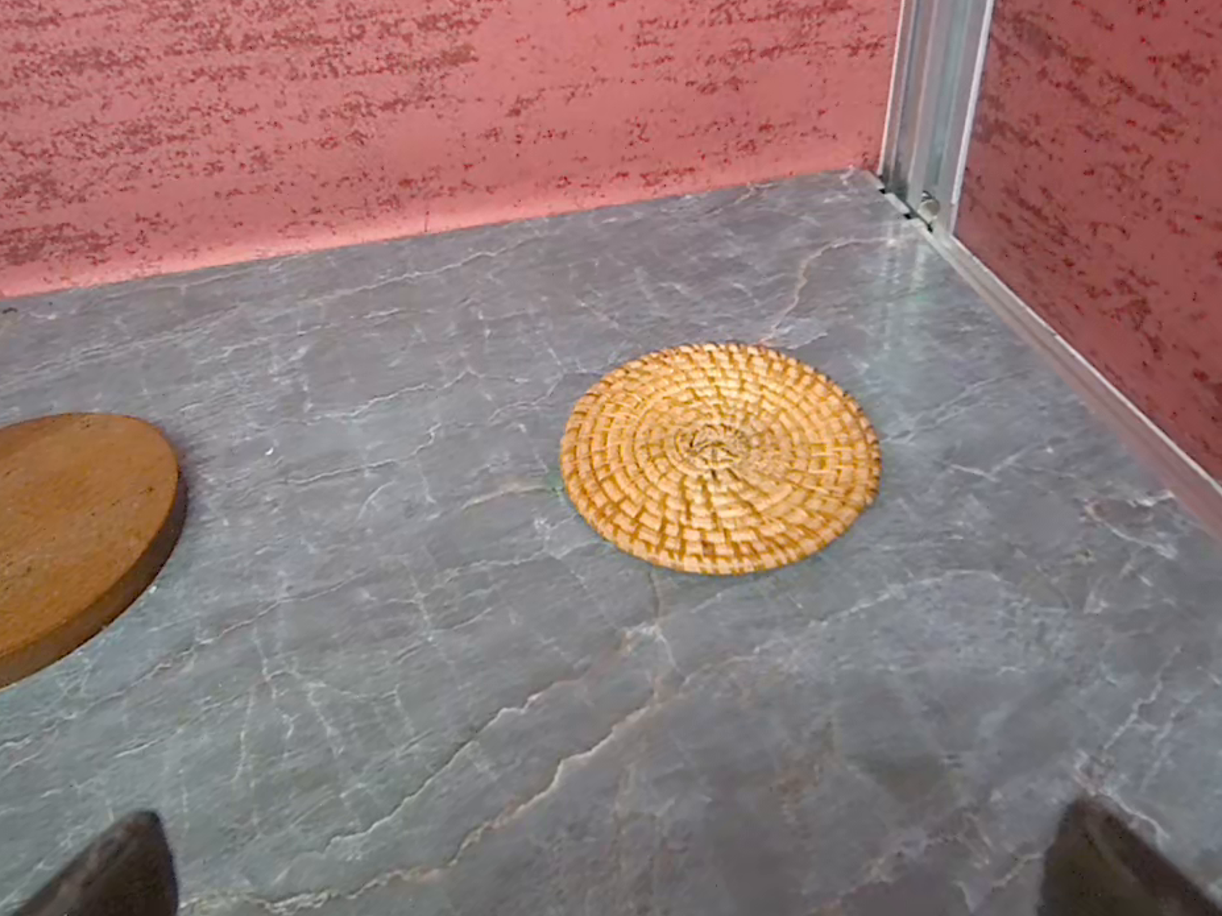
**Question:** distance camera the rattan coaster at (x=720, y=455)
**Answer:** ~302 mm.

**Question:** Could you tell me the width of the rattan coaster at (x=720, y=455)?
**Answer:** ~107 mm.

